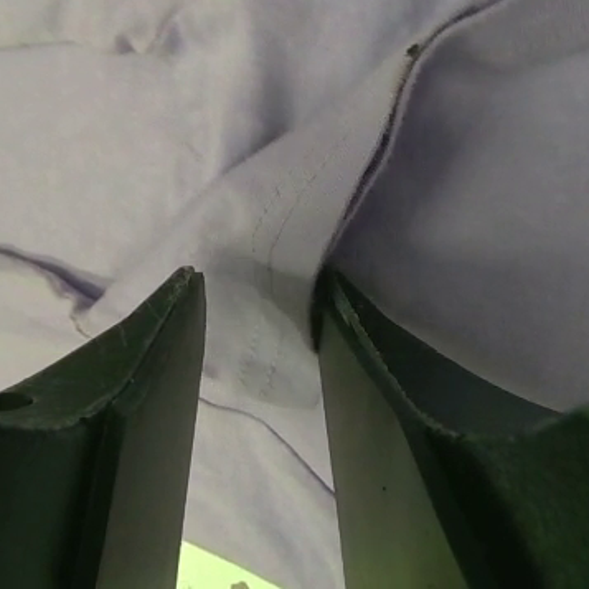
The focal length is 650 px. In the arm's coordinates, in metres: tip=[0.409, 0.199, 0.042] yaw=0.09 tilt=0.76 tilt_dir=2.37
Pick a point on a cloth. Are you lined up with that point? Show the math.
Cloth: pixel (106, 35)
Where the gripper would land if it went straight down: (280, 265)
Error right in the picture ≈ -0.058 m
Error up in the picture ≈ 0.051 m
Picture right, in the arm's axes = (cos(yaw), sin(yaw)) = (cos(0.09), sin(0.09)) = (0.996, 0.090)
Picture up, in the arm's axes = (-sin(yaw), cos(yaw)) = (-0.090, 0.996)
Move = error right × picture right + error up × picture up = -0.058 × (0.996, 0.090) + 0.051 × (-0.090, 0.996) = (-0.062, 0.046) m
Target = tip + move = (0.409, 0.199) + (-0.062, 0.046) = (0.347, 0.245) m
Distance to move = √((-0.062)² + 0.046²) = 0.077 m
Lined up (within 0.02 m)? 0.077 ≥ 0.02, so no
